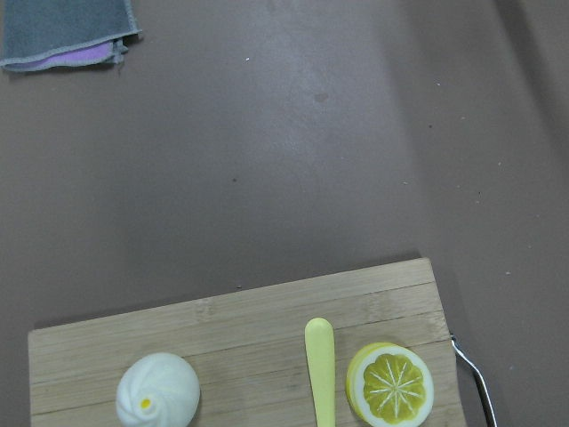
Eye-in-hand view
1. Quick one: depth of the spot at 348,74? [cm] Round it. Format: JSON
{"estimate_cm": 39}
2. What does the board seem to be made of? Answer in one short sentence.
It seems to be made of wood or bamboo.
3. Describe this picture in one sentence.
A wooden board holding a white swirled bun-like item, a pale yellow-green utensil handle and a lemon-half-shaped object sits on a brownish-grey surface, with a folded cloth in the top left corner.
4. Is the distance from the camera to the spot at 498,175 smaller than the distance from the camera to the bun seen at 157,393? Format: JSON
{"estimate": false}
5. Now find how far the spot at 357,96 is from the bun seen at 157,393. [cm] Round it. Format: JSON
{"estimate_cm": 30}
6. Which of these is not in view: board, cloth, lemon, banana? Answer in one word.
Banana
